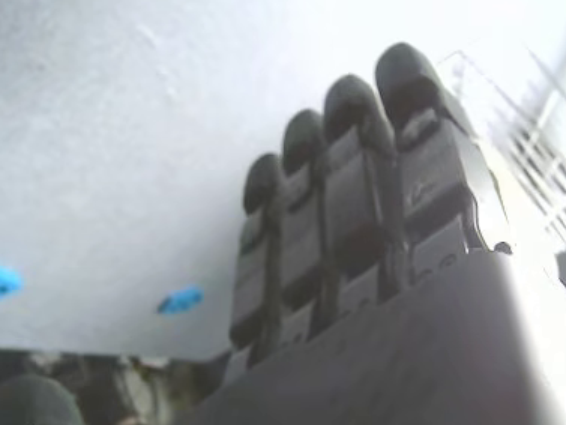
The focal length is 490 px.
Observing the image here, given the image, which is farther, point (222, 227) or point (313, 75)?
point (222, 227)

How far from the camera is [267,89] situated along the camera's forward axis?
12.35 inches

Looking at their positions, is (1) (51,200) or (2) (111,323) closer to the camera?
(1) (51,200)

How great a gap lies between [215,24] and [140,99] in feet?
0.181

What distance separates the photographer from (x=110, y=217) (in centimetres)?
34.6

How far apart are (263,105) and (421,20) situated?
4.57 inches

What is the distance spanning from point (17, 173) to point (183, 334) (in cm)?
46.0

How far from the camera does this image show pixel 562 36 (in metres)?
0.466

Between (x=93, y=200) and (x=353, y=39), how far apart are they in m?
0.192

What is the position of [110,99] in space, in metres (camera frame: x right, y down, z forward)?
(-0.087, -0.056, 0.257)

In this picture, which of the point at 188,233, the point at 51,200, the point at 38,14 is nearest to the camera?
the point at 38,14

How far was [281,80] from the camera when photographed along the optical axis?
313 mm

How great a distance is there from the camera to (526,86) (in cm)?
51.2

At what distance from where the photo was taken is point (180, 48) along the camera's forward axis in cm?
25.4

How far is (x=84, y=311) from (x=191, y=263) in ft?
0.355

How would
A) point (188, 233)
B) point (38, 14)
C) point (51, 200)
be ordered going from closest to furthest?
point (38, 14) < point (51, 200) < point (188, 233)

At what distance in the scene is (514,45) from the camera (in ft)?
1.412

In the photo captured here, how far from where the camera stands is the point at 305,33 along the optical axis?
0.953 ft

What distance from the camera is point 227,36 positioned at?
26.2 cm

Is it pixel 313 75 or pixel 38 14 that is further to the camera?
pixel 313 75

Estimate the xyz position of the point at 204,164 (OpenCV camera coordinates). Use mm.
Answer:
(-54, -33, 350)

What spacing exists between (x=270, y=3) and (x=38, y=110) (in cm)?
12.4

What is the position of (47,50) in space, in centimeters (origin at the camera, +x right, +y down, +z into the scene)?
(-9.9, -6.8, 21.7)
